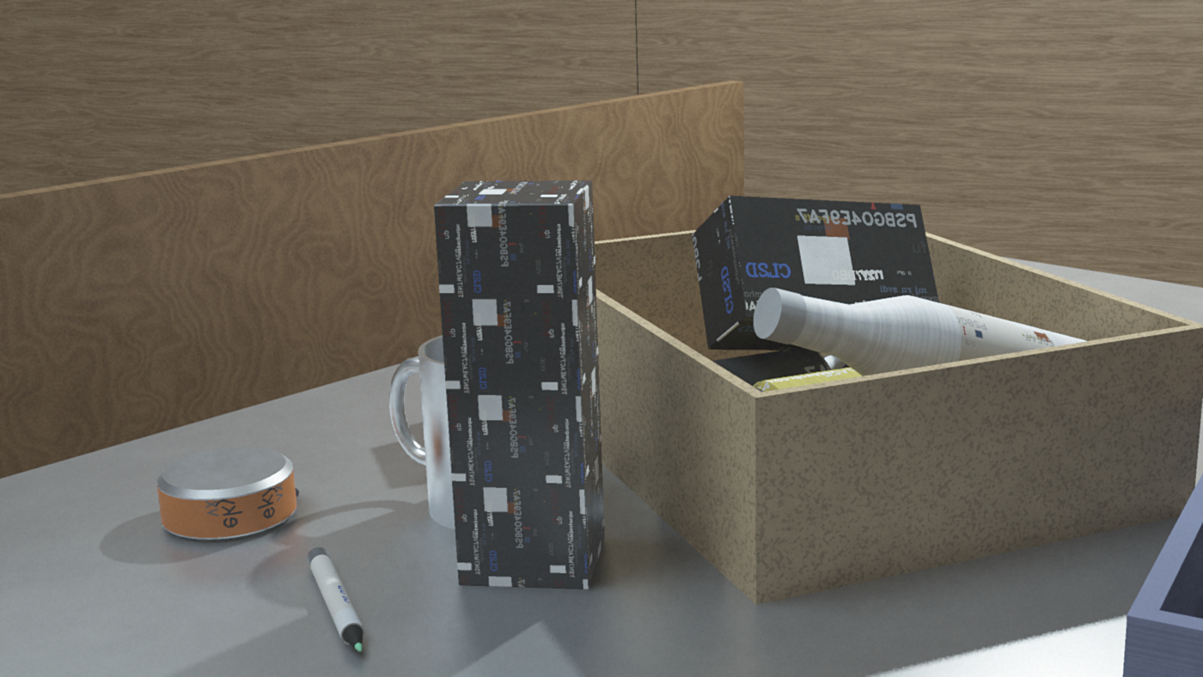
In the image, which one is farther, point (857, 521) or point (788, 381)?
point (788, 381)

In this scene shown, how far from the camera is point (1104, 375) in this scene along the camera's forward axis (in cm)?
85.6

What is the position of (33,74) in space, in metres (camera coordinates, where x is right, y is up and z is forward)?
(-1.712, 0.797, 4.439)

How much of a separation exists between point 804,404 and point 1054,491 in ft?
0.604

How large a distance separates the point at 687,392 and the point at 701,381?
2.3cm

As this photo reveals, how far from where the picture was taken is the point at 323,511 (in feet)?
3.139

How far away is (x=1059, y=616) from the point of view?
2.573 feet

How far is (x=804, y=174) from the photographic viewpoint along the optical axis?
11.656ft

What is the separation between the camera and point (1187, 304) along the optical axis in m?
1.369

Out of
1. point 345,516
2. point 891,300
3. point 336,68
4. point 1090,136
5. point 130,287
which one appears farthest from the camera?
point 336,68

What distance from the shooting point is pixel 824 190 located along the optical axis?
3.543m

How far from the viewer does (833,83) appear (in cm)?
346.4

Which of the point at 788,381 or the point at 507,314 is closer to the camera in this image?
the point at 507,314

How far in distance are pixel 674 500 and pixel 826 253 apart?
0.724 ft

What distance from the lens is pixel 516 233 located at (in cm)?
78.0

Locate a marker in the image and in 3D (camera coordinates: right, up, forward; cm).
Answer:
[336, 598], at (-14.5, -14.2, 80.6)

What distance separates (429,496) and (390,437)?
0.517ft

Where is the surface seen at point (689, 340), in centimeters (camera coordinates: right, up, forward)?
(7.2, -0.2, 120.0)
